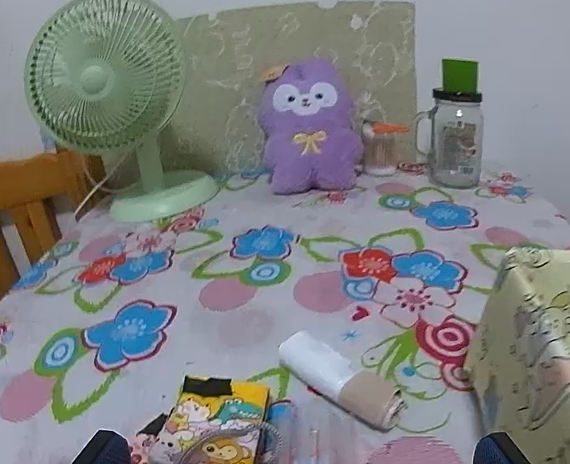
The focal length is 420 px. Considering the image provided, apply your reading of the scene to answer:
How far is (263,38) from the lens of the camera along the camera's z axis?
633 mm

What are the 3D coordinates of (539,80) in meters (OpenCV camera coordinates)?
(0.442, -0.297, 0.613)

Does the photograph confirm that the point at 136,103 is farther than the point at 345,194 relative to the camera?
No

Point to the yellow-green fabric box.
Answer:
(561, 407)

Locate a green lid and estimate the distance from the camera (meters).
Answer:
[461, 76], 0.509 meters

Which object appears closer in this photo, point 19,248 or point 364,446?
point 364,446

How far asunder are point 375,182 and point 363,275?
26.7 centimetres

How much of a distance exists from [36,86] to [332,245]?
434 millimetres

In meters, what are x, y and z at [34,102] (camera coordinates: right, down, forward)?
(-0.328, -0.189, 0.465)

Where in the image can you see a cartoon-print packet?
(216, 429)

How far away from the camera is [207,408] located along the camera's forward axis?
0.207 m

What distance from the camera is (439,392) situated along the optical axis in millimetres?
236

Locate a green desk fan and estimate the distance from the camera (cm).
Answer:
(108,83), 44.5 cm

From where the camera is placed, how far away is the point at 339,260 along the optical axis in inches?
15.80

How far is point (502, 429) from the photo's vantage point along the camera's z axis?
0.528 ft

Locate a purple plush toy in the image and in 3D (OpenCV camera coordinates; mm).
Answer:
(307, 138), at (31, -130, 567)

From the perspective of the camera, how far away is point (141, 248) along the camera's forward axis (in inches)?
18.92

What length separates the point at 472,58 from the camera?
61.6 centimetres

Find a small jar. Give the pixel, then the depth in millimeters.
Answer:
(382, 147), 614 millimeters

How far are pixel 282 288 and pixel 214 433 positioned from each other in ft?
0.628

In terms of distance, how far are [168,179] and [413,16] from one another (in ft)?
1.571

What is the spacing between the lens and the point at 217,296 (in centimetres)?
36.6

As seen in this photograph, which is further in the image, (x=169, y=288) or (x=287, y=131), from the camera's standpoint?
(x=287, y=131)
